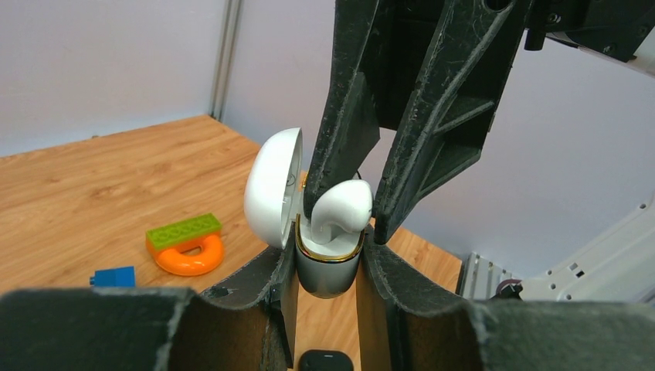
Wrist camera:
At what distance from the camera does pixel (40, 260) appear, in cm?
39.4 centimetres
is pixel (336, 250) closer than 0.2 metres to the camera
Yes
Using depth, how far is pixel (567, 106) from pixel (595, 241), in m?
0.312 metres
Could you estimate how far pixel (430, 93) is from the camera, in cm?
9.9 centimetres
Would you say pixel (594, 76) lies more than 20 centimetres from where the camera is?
Yes
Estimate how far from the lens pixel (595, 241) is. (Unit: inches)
13.7 inches
